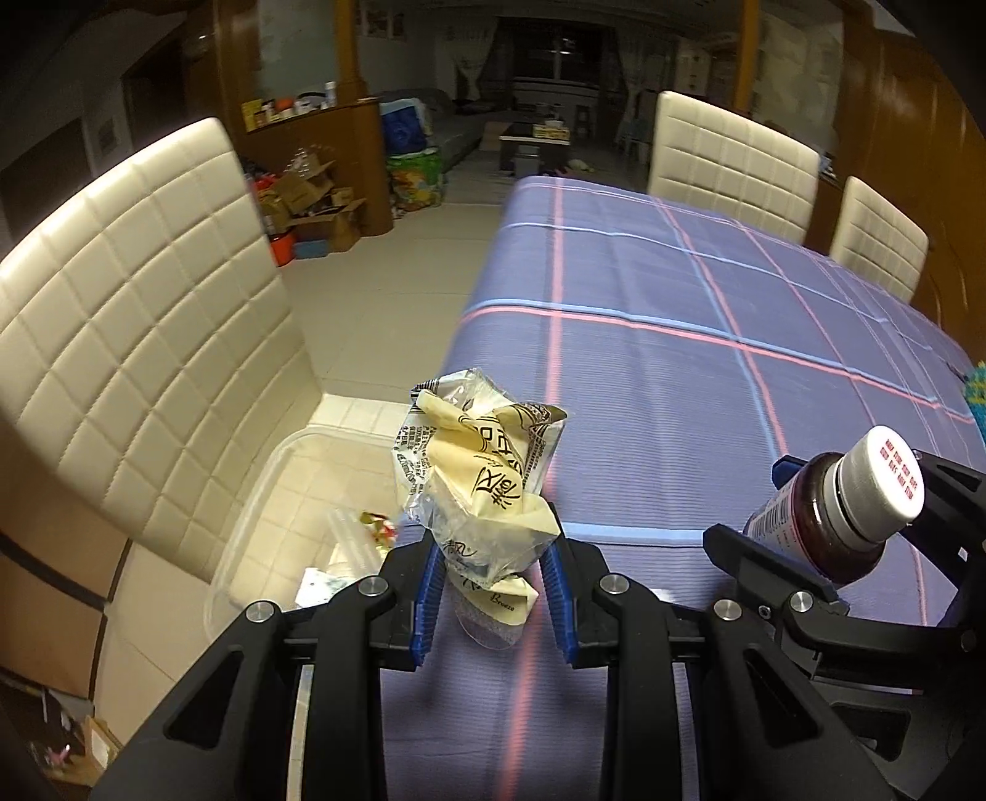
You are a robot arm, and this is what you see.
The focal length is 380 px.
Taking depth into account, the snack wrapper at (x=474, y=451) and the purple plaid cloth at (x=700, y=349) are twenty-three centimetres apart.
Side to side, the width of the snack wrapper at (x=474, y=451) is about five centimetres.
